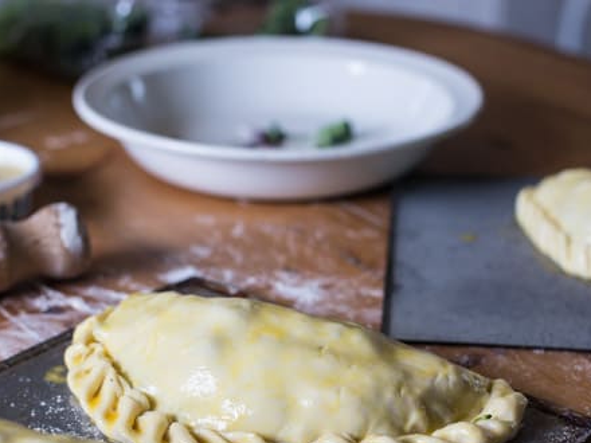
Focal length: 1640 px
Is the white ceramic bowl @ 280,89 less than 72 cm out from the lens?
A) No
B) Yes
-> A) No
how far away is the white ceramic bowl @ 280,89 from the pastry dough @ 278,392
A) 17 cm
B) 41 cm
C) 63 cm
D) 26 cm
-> B) 41 cm
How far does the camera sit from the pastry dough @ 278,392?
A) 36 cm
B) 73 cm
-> B) 73 cm
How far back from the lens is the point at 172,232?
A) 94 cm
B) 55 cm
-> A) 94 cm
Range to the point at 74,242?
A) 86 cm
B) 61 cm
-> A) 86 cm
